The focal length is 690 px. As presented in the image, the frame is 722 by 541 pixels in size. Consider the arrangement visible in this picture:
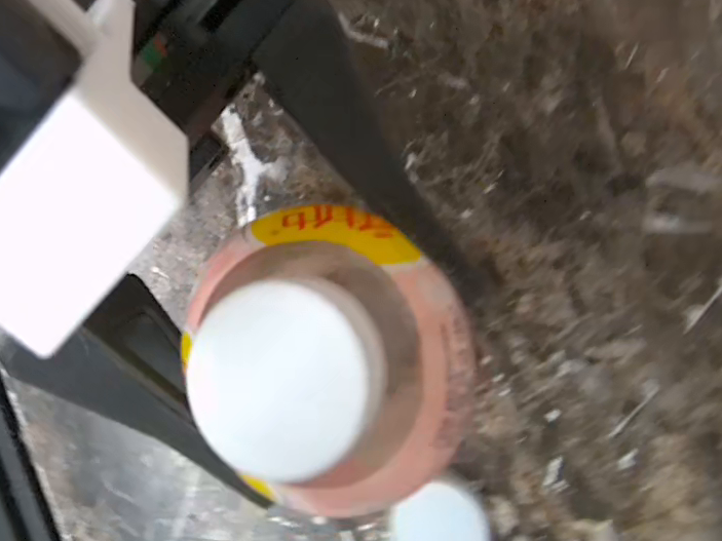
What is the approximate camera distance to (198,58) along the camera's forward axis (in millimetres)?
149

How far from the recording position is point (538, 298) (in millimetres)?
317

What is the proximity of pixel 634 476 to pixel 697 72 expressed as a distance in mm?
153

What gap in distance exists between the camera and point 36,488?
32.7 centimetres

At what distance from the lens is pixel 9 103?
72 millimetres

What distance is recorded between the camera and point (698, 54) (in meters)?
0.318

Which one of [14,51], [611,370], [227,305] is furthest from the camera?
[611,370]

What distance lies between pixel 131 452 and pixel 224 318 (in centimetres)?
24.7

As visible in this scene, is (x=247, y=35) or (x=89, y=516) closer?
(x=247, y=35)

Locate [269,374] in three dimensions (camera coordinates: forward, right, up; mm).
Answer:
(105, -14, -14)

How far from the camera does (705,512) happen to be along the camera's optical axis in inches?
12.24

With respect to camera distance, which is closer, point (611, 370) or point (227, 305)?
point (227, 305)

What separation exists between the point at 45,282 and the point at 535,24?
0.283 m

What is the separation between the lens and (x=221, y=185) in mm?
326

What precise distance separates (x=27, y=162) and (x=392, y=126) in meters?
0.258

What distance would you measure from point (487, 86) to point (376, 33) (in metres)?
0.054

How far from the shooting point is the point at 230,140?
0.325 metres

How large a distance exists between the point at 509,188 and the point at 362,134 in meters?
0.170

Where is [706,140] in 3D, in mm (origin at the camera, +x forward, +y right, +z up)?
(316, 130, 50)

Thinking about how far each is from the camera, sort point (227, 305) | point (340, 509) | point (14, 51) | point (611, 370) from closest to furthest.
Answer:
point (14, 51)
point (227, 305)
point (340, 509)
point (611, 370)

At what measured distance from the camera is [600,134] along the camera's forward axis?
0.318m

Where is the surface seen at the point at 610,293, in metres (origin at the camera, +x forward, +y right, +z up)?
(0.316, 0.095, -0.007)

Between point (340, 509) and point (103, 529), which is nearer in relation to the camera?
point (340, 509)
